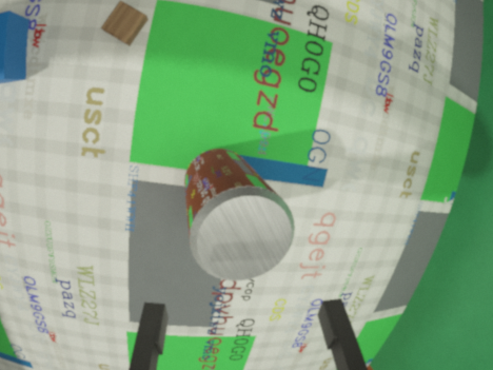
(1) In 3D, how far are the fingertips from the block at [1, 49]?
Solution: 27.1 centimetres
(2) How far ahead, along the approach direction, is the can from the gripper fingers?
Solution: 5.1 centimetres
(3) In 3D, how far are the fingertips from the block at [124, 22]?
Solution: 23.2 centimetres
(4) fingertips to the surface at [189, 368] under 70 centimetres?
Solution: yes
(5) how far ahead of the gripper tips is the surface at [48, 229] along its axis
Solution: 13.0 centimetres
